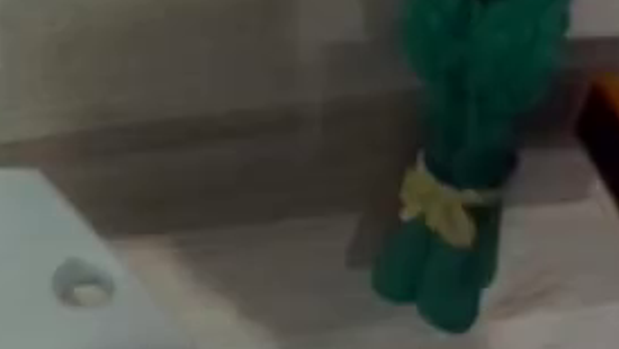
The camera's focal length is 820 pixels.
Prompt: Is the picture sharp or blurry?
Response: The picture is blurry and rather dim.

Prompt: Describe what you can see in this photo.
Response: A bundle of green stalks, like a toy bunch of vegetables, stands on a pale surface with a yellow tie around it. A white piece with a round hole is at the lower left, and part of a dark and orange object shows at the right edge. The background is a plain greyish brown.

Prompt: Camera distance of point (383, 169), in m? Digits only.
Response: 0.194

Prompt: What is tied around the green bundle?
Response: A yellow bow or band

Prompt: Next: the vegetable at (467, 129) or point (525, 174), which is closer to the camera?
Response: vegetable at (467, 129)

